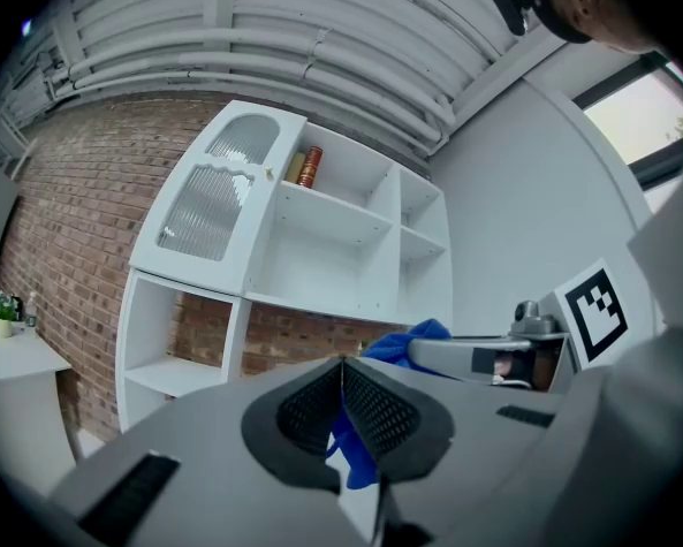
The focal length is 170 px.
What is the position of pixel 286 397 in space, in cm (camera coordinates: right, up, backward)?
(-2.3, -5.1, -6.1)

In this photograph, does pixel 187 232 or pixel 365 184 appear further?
pixel 365 184

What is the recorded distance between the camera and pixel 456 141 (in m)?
1.052

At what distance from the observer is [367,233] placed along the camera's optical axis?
0.648 metres

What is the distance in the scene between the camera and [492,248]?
77.7 cm

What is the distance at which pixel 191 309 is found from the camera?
0.535 meters

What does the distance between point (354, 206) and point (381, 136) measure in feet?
3.835

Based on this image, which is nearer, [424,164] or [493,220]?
[493,220]

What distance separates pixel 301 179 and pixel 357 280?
45.2cm

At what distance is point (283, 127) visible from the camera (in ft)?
1.523

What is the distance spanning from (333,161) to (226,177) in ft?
1.533

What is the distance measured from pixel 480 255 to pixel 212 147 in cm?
129.1

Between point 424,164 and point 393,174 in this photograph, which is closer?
point 393,174

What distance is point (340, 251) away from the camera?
745 millimetres

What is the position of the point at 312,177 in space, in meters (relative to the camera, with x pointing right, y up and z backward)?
(-0.104, 0.345, -0.577)

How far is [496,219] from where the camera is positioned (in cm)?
76.4

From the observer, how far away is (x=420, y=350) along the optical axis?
5.32 inches
